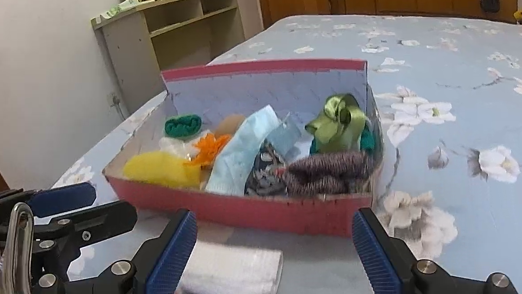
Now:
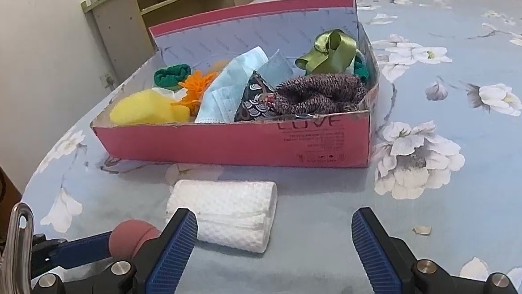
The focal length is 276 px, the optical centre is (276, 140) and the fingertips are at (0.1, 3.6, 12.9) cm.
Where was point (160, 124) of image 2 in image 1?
[174, 188]
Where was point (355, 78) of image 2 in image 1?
[361, 157]
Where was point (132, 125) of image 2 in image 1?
[145, 182]
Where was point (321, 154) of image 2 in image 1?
[325, 225]
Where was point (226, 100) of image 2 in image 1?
[238, 166]
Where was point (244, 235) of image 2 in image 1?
out of view
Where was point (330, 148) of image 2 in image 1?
[334, 221]
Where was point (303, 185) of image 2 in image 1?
[307, 253]
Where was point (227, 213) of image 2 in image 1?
[237, 279]
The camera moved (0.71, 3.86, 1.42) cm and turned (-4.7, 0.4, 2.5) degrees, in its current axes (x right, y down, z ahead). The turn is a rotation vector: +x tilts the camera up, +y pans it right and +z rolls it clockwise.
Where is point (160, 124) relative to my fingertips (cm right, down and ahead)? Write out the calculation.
Same point in image 1: (174, 188)
Lens distortion: too large to triangulate
Depth by eye ~ 21.1 cm
Right of the camera ~ -9.4 cm
Down from the camera ~ -1.3 cm
From the fingertips = (right, down, depth) - fingertips = (-9.4, -1.3, 21.1) - (0.1, 3.6, 12.9) = (-9.5, -4.9, 8.2) cm
Is that point where the fingertips would close? no
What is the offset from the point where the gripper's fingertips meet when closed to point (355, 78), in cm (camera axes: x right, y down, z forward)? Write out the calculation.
Same point in image 1: (361, 157)
Lens distortion: small
With the camera's turn undone = (361, 157) rotated by (4.7, -0.4, -2.5) degrees = (359, 131)
Disparity in y = 131 - 78 = 53 px
Pixels from centre = 131 - 140 = -9 px
Depth = (focal length * move down - pixels from centre * move ahead) / disparity = (276 * 3.86 - (-9) * 1.42) / 53 = (1065.36 - (-12.78)) / 53 = 1078.14 / 53 = 20.3 cm
Right of the camera ~ 6.1 cm
Down from the camera ~ -4.8 cm
From the fingertips = (right, down, depth) - fingertips = (6.1, -4.8, 20.3) - (0.1, 3.6, 12.9) = (6.0, -8.4, 7.4) cm
Is that point where the fingertips would close? no
